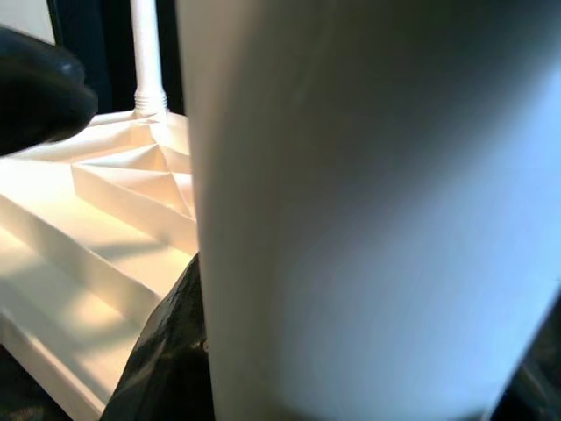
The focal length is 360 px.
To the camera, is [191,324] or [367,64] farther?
[191,324]

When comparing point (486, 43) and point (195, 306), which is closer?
point (486, 43)

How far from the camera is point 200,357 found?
0.201 feet

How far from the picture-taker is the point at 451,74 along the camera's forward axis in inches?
1.73

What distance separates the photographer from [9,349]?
171mm

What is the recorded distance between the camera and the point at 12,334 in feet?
0.557

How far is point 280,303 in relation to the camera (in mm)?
55

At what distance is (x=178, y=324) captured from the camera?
0.210 feet

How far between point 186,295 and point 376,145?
46 millimetres

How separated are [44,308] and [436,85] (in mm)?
209

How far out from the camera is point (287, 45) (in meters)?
0.045

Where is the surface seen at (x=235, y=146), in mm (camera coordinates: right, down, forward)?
(-7, -8, 51)

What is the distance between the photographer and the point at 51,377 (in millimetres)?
152

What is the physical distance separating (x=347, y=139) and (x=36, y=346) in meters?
0.181

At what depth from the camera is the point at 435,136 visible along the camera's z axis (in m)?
0.046

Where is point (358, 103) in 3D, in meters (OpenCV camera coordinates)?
(0.010, -0.013, 0.045)

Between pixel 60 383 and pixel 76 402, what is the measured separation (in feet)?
0.041

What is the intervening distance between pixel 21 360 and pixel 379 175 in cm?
19.5

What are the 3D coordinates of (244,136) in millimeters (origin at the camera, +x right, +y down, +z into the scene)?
(-5, -10, 50)
